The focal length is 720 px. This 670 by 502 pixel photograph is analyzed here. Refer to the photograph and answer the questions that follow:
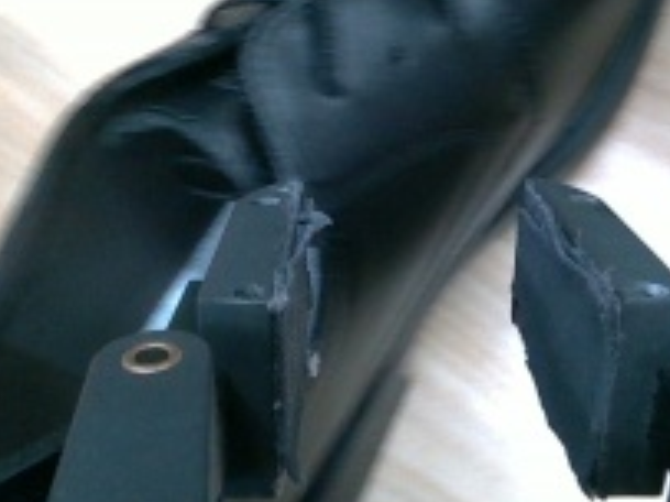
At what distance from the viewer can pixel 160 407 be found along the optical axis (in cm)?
6.3

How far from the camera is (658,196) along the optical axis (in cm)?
20.1

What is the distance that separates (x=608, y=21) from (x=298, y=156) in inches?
4.77

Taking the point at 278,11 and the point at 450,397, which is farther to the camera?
the point at 450,397

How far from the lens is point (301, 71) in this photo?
4.77 inches

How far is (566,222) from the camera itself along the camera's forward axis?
86 mm

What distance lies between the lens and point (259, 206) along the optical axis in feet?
0.301

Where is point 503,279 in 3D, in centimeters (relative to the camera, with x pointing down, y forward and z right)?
(0.8, 20.7, 4.9)

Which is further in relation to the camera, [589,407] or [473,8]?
[473,8]

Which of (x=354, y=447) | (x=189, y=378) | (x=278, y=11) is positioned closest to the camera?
(x=189, y=378)

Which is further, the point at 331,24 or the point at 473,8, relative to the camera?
the point at 473,8

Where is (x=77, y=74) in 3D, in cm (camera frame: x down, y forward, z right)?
(-7.2, 28.9, -10.4)

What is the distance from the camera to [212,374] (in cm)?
6.8

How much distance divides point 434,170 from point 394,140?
0.013m

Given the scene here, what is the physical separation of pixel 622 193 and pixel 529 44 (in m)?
0.066

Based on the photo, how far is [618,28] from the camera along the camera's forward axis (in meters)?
0.197

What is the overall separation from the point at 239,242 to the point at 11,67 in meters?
0.267

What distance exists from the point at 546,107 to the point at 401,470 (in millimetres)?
104

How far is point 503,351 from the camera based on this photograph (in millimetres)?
201

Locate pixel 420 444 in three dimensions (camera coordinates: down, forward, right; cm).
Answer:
(5.2, 19.9, 2.4)

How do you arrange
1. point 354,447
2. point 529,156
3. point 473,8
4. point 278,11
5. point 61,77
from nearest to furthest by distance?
point 278,11 → point 473,8 → point 529,156 → point 354,447 → point 61,77

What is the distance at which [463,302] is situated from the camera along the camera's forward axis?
0.209 meters

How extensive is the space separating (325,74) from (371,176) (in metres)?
0.021
